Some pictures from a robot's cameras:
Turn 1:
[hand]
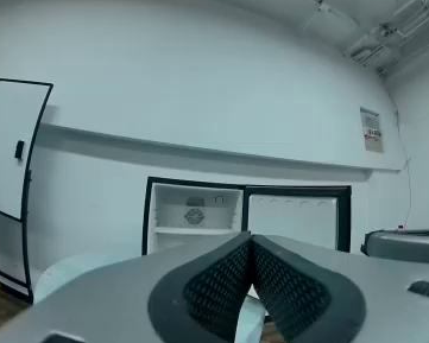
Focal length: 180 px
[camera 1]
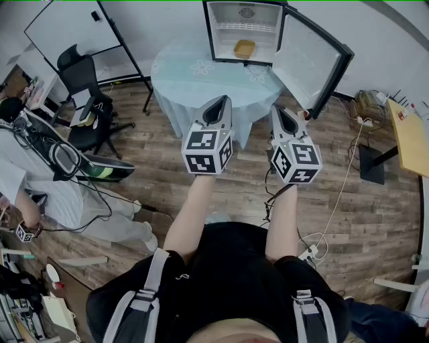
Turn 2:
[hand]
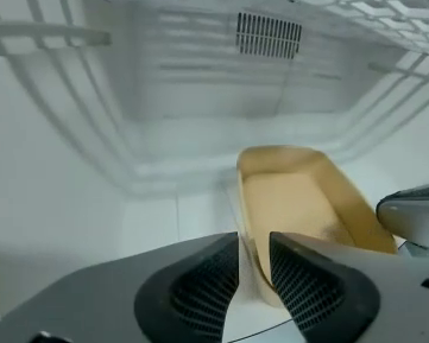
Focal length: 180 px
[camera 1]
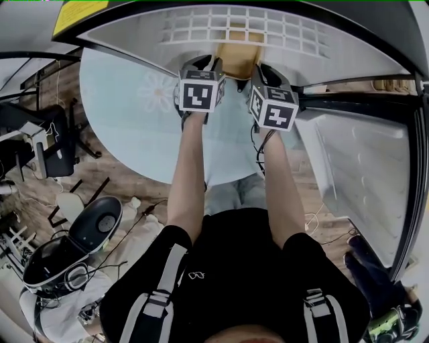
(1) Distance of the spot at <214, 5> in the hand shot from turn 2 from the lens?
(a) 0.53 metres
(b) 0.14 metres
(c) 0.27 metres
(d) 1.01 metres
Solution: (b)
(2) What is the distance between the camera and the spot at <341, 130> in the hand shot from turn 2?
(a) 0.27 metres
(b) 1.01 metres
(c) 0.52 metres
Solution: (a)
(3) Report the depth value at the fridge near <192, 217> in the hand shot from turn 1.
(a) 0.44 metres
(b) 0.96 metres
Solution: (b)
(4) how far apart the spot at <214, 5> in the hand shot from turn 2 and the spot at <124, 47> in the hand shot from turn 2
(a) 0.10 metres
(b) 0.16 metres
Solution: (a)
